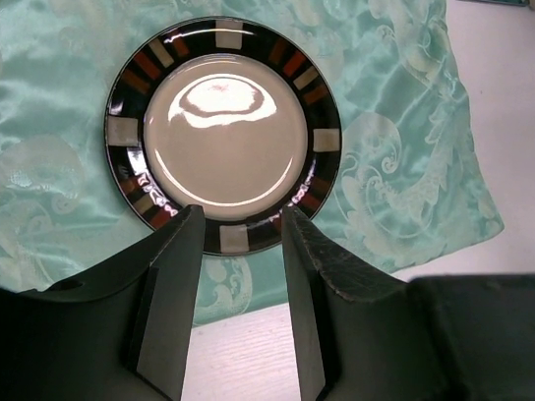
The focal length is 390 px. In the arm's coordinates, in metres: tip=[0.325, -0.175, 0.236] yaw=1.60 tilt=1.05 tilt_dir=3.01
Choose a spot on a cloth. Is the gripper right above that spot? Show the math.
Cloth: at (46, 12)
Going straight down, the gripper lands at: (186, 219)
Error right in the picture ≈ -0.128 m
Error up in the picture ≈ 0.183 m
Picture right, in the arm's axes = (cos(yaw), sin(yaw)) = (cos(1.60), sin(1.60)) = (-0.029, 1.000)
Picture up, in the arm's axes = (-sin(yaw), cos(yaw)) = (-1.000, -0.029)
Move = error right * picture right + error up * picture up = -0.128 * (-0.029, 1.000) + 0.183 * (-1.000, -0.029) = (-0.179, -0.133) m
New position = tip + move = (0.325, -0.175) + (-0.179, -0.133) = (0.146, -0.308) m
Length of the move = sqrt((-0.179)^2 + (-0.133)^2) = 0.223 m
Lined up (within 0.02 m)? 0.223 >= 0.02, so no
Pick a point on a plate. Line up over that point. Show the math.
Plate: at (223, 120)
Going straight down, the gripper lands at: (186, 219)
Error right in the picture ≈ 0.034 m
Error up in the picture ≈ 0.094 m
Picture right, in the arm's axes = (cos(yaw), sin(yaw)) = (cos(1.60), sin(1.60)) = (-0.029, 1.000)
Picture up, in the arm's axes = (-sin(yaw), cos(yaw)) = (-1.000, -0.029)
Move = error right * picture right + error up * picture up = 0.034 * (-0.029, 1.000) + 0.094 * (-1.000, -0.029) = (-0.095, 0.031) m
New position = tip + move = (0.325, -0.175) + (-0.095, 0.031) = (0.230, -0.144) m
Length of the move = sqrt((-0.095)^2 + 0.031^2) = 0.100 m
Lined up before the move (within 0.02 m)? 0.100 >= 0.02, so no
